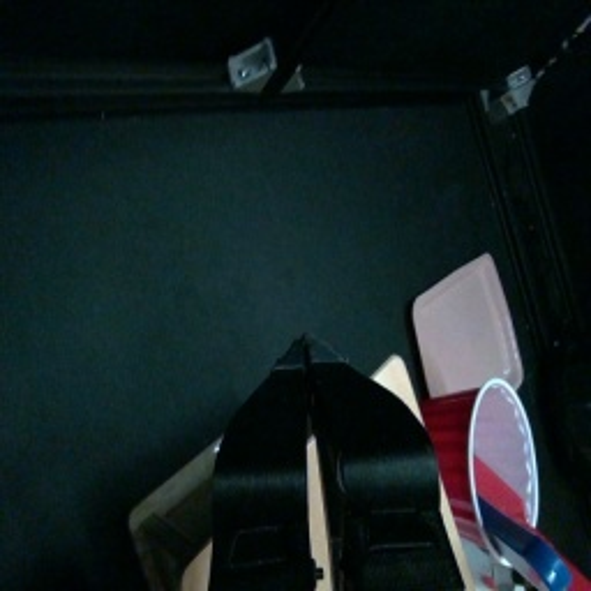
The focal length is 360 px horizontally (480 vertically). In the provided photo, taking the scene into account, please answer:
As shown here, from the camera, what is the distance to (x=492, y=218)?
595mm

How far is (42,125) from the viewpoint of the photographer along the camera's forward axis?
254 millimetres

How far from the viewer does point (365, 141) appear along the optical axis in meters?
0.446

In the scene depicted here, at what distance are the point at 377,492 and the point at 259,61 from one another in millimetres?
330

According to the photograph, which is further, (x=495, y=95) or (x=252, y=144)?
(x=495, y=95)

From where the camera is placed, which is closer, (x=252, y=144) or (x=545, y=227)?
(x=252, y=144)

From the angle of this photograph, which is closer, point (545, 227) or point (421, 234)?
point (421, 234)

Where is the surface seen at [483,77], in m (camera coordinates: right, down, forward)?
(0.320, -0.279, 0.606)

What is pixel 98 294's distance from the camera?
251mm

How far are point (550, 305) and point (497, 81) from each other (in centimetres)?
31.6

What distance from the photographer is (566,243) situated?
65.9 cm

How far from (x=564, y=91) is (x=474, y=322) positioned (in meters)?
0.394

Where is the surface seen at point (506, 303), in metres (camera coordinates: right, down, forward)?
(0.332, 0.008, 0.563)

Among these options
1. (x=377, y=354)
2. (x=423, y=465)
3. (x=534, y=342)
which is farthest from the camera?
(x=534, y=342)

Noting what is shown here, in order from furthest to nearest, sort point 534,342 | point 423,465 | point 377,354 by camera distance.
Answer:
point 534,342, point 377,354, point 423,465

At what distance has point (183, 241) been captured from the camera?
11.54 inches

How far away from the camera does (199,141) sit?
0.319 meters

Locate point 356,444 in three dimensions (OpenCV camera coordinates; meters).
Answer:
(0.013, 0.024, 0.078)

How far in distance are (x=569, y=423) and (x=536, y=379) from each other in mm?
61

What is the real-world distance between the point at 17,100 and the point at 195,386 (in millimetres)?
193

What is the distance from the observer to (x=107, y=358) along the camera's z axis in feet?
0.809

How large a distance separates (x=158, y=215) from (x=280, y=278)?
0.372 feet

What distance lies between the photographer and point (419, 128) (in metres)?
0.520
